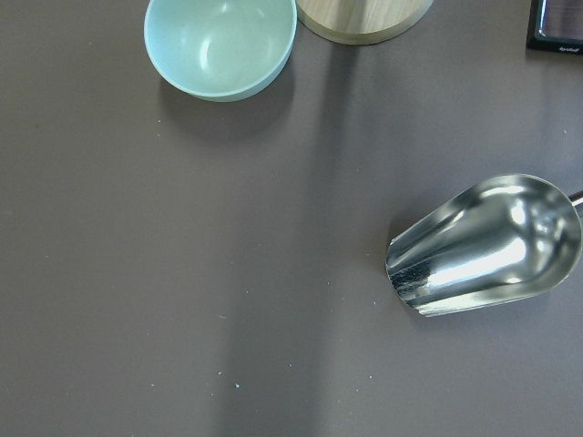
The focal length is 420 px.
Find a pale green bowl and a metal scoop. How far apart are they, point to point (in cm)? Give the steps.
Pale green bowl: pixel (219, 50), depth ≈ 41.2 cm
Metal scoop: pixel (503, 241), depth ≈ 33.1 cm
Offset across the image ≈ 29.9 cm
Depth offset = 41.2 - 33.1 = 8.1 cm
Total distance = sqrt(offset across the image^2 + depth offset^2) = sqrt(29.9^2 + 8.1^2) = 31.0 cm
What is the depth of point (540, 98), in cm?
37.9
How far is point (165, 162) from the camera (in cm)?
41.3
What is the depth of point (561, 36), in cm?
37.3
